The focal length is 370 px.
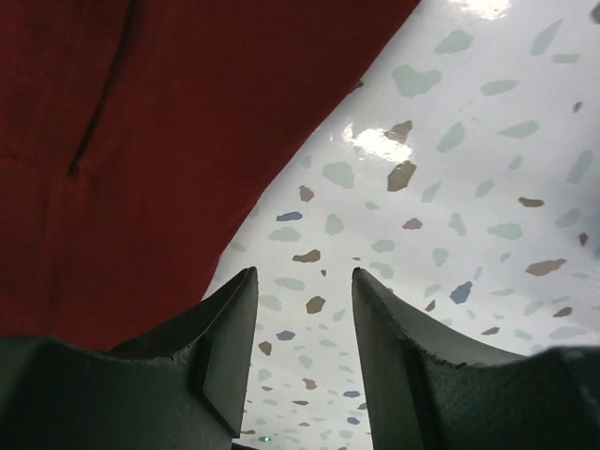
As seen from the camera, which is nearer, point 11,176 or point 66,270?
point 11,176

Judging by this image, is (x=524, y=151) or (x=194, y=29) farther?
(x=524, y=151)

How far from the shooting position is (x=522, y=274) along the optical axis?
238 millimetres

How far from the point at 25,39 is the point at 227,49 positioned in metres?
0.096

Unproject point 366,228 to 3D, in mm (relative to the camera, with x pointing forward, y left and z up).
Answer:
(227, -36, 2)

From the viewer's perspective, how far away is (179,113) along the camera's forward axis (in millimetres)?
186

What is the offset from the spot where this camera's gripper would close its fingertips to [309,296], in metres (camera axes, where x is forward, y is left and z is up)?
(0.120, -0.003, -0.030)

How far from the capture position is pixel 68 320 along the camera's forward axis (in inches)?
12.32

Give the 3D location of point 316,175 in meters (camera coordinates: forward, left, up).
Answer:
(0.208, -0.005, 0.031)

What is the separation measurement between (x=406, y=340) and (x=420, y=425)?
1.7cm

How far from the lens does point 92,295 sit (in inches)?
11.31

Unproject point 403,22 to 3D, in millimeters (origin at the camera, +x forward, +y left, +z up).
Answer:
(158, -42, 90)

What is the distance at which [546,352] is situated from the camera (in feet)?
0.115

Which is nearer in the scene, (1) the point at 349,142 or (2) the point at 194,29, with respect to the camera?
(2) the point at 194,29

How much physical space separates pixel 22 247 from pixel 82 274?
43 mm

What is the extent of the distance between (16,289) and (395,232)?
0.299 metres

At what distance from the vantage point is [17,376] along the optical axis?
0.032 metres

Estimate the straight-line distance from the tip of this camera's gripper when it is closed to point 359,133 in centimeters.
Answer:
8.5

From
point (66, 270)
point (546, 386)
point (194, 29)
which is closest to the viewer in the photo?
point (546, 386)

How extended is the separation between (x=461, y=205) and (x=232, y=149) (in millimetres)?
132

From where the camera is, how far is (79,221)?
23.9 cm

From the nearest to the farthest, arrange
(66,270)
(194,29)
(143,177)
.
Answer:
(194,29), (143,177), (66,270)

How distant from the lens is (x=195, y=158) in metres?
0.200

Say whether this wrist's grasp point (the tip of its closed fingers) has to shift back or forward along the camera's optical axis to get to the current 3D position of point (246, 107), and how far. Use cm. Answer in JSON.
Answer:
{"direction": "forward", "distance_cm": 3.1}

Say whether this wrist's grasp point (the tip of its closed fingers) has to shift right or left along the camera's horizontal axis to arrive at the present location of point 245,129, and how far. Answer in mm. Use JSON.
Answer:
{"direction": "left", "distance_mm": 30}

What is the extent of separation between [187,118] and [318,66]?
71 mm

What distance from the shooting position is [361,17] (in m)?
0.155
